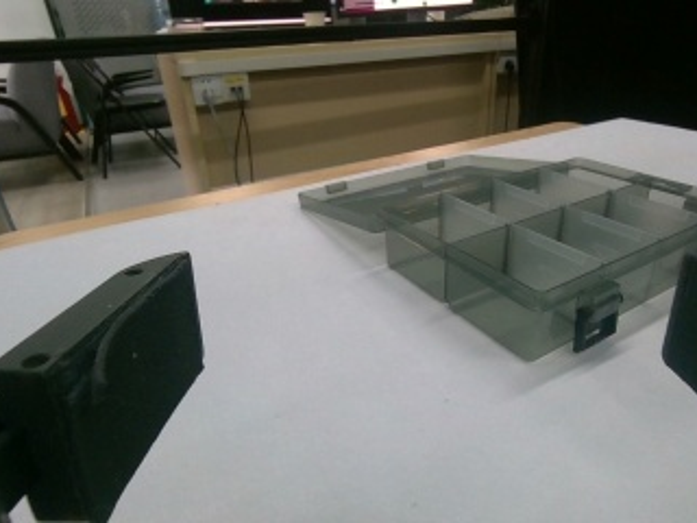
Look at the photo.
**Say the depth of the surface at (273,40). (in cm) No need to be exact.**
102

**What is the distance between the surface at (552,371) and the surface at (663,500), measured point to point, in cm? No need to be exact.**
7

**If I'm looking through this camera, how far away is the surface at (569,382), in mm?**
212

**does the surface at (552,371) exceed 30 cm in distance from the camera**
No.

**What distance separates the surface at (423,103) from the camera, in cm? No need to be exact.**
179

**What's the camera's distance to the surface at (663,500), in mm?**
157

